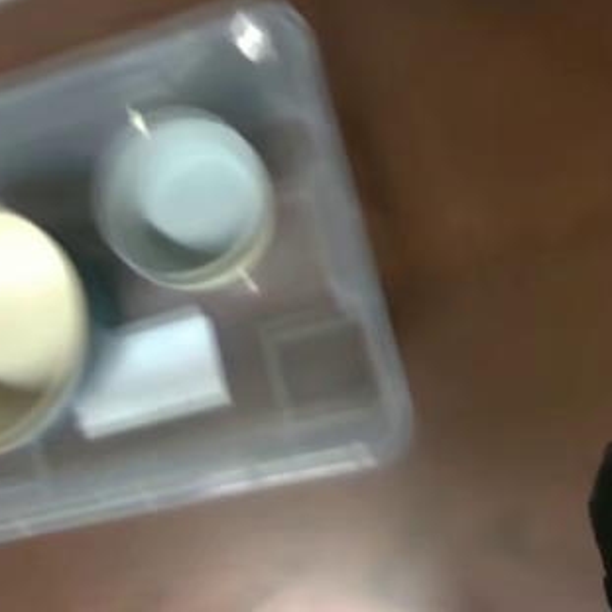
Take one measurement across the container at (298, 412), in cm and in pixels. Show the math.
Physical span ≈ 28.7 cm
Opposite edges: (20, 73), (164, 506)
Span in the image = √((164 − 20)² + (506 − 73)²) = 456 px
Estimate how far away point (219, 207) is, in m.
0.486
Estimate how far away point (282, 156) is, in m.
0.508
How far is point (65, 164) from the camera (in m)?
0.485
